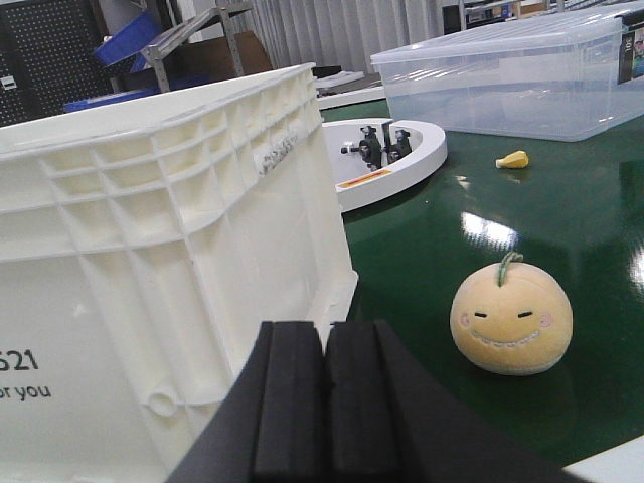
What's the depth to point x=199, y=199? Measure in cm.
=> 24.0
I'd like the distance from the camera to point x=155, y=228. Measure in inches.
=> 9.0
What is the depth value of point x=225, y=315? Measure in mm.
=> 266
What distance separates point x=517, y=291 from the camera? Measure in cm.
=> 32.7
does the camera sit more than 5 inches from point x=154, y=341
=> yes
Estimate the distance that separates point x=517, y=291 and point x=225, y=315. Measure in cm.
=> 18.9
